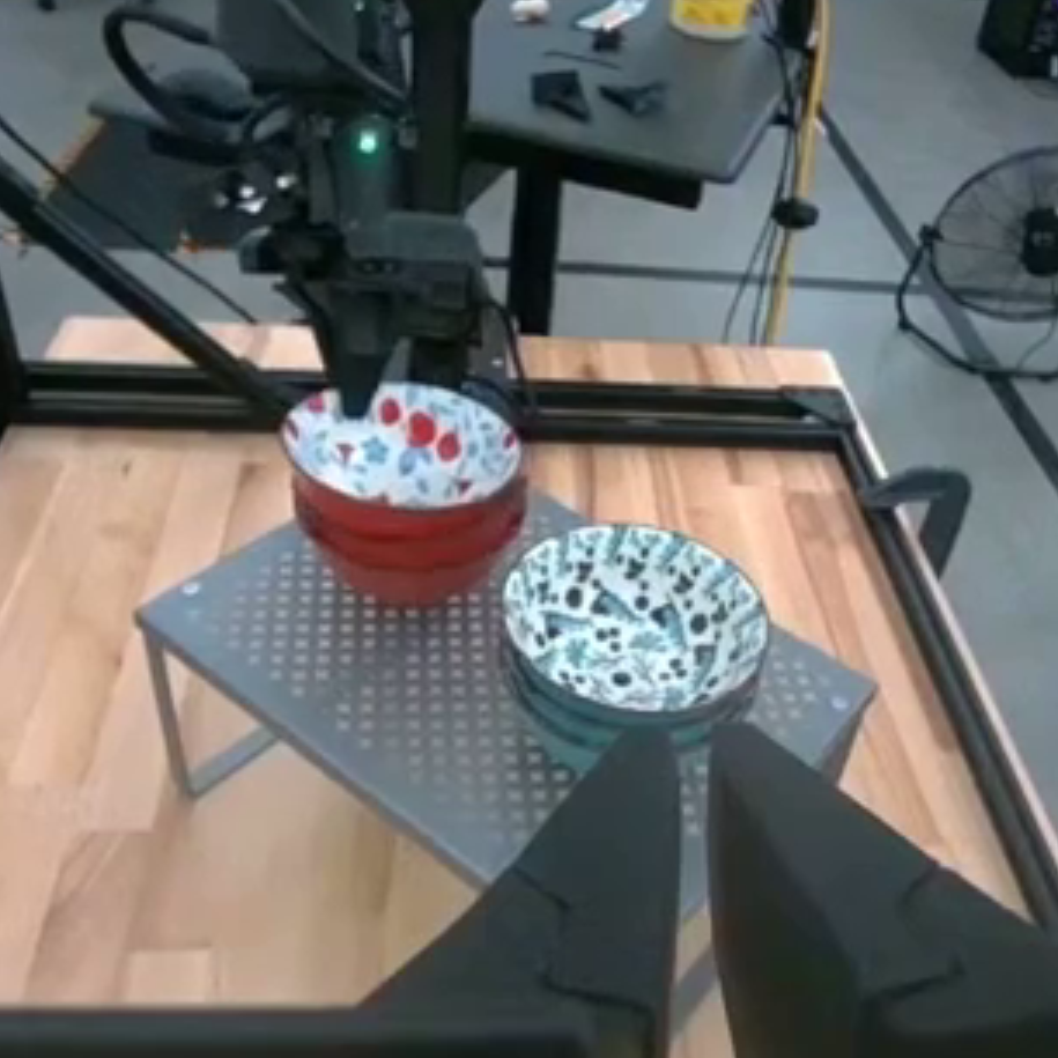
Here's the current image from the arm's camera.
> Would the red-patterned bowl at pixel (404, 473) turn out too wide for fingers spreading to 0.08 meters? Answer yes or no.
Yes.
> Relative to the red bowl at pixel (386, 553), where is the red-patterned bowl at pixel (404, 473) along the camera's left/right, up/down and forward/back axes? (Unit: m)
Right by 0.004 meters, then up by 0.041 meters, then forward by 0.027 meters.
